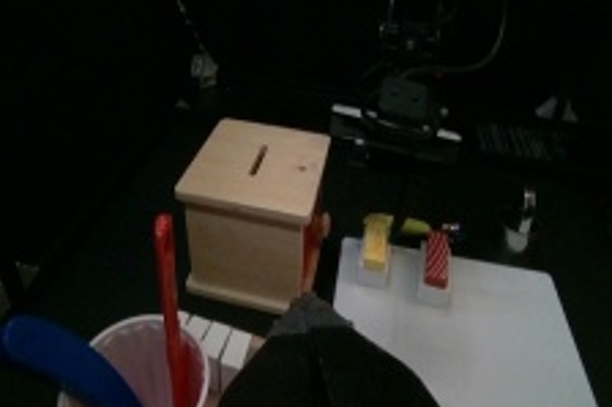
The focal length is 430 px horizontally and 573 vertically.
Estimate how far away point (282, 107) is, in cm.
91.7
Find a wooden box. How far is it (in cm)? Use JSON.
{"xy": [258, 225], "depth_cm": 46.1}
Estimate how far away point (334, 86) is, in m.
0.963
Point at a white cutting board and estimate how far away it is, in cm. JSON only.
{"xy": [504, 364], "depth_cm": 45.3}
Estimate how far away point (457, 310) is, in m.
0.505
